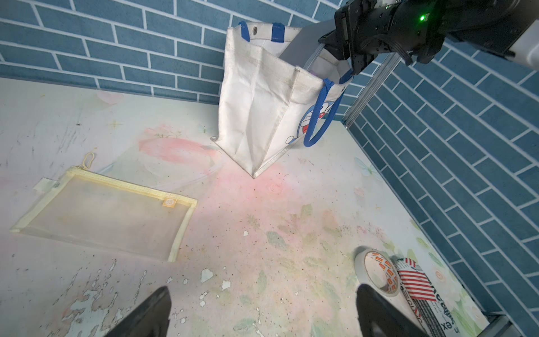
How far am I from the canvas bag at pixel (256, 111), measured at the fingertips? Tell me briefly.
Measured at the fingertips, my distance to the canvas bag at pixel (256, 111) is 351 millimeters.

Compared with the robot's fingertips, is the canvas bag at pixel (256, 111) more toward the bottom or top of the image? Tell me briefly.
The canvas bag at pixel (256, 111) is closer to the top edge than the robot's fingertips.

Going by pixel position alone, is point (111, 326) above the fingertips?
No.

